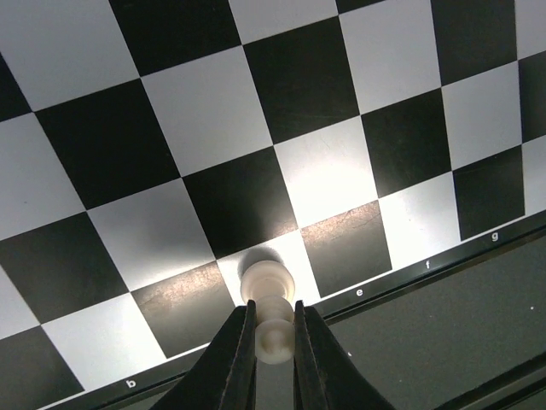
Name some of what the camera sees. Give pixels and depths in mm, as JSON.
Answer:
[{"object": "board", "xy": [324, 171], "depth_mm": 116}]

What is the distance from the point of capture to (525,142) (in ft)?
0.427

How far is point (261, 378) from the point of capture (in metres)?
0.158

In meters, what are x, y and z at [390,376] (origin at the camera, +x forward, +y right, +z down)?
(0.175, 0.061, 0.089)

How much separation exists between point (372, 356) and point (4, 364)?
0.154 m

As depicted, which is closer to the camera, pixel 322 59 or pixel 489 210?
pixel 322 59

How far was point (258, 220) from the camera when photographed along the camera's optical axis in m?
0.117

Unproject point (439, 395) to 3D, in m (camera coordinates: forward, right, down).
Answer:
(0.187, 0.094, 0.106)

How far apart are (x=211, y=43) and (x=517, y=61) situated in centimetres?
10.9

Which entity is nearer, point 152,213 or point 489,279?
point 152,213

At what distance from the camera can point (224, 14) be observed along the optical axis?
0.096 m

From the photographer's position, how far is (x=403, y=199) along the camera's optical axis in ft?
0.414

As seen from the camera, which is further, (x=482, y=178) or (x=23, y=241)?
(x=482, y=178)

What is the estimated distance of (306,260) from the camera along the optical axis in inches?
4.93

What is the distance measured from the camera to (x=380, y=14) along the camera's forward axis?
10.5 centimetres

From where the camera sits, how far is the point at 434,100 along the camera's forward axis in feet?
0.384

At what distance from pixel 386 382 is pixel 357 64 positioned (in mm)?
158

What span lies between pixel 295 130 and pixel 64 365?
0.117 m
